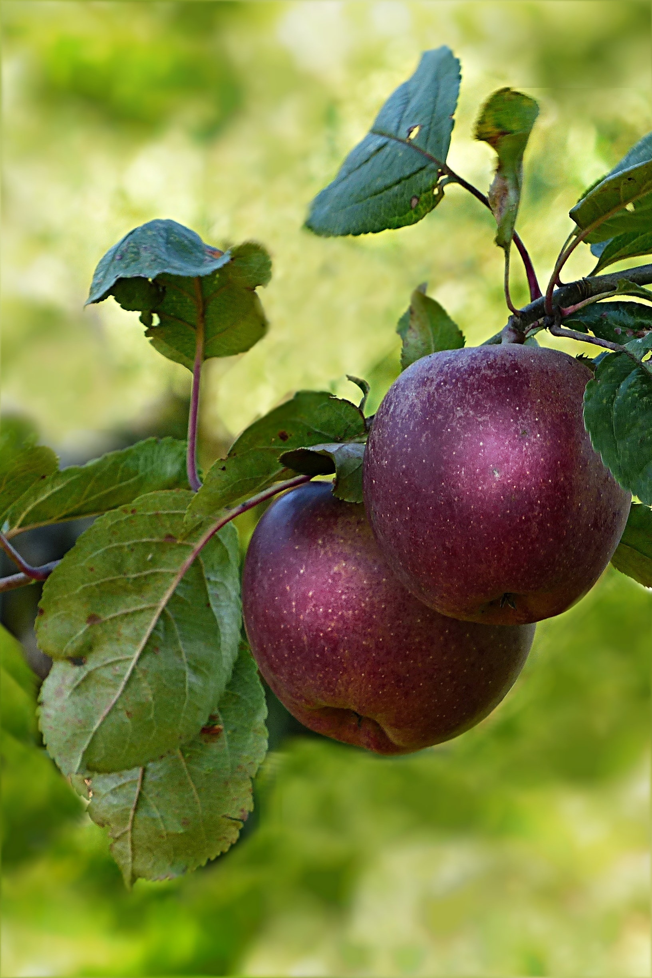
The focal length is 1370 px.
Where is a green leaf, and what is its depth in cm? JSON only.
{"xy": [136, 635], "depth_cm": 37.3}
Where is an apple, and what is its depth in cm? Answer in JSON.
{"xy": [364, 633], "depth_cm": 36.3}
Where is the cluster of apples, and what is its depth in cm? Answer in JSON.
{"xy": [434, 549], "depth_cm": 32.2}
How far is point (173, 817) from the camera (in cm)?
40.2
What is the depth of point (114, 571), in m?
0.375
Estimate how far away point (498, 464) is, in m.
0.315
